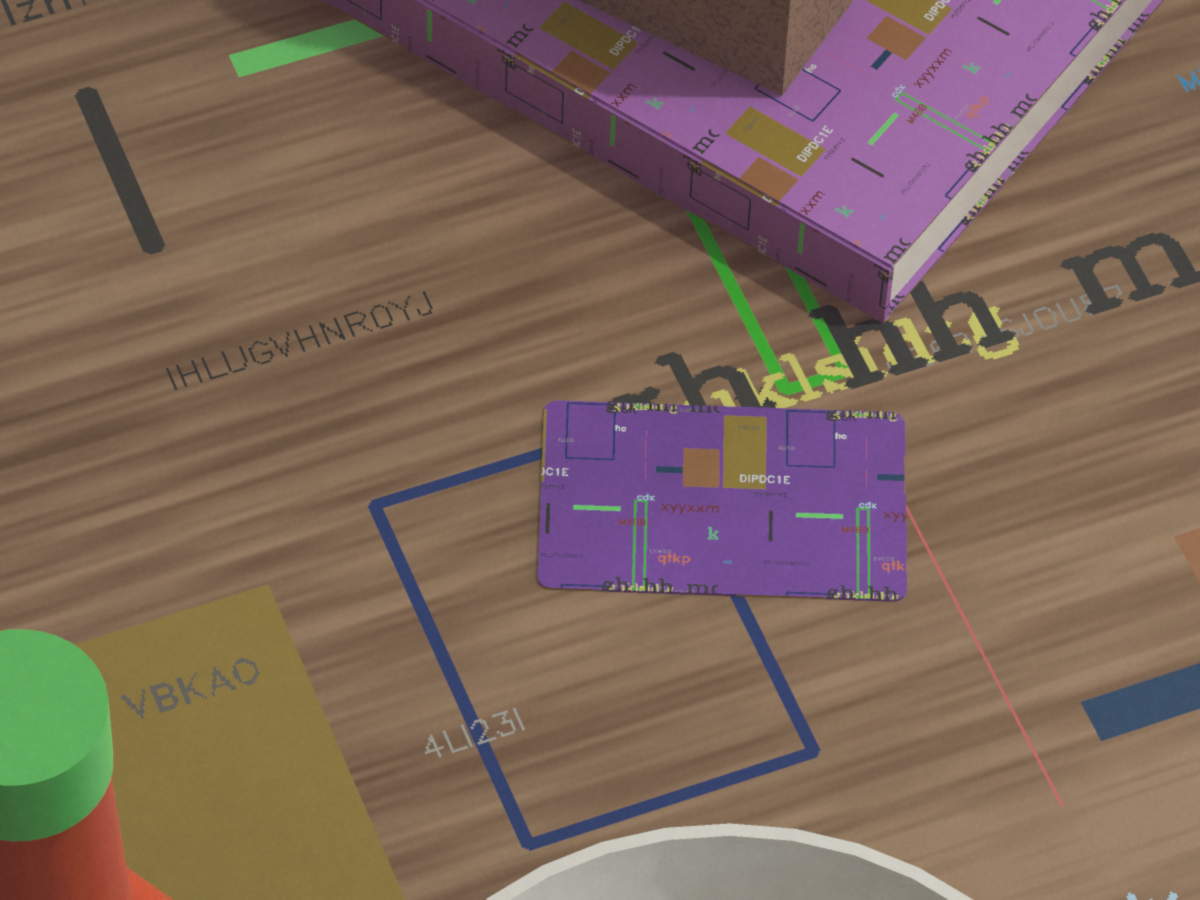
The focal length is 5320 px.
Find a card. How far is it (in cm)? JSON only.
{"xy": [723, 501], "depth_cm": 125.2}
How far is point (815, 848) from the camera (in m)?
1.121
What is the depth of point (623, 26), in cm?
130.9
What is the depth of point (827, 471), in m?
1.258
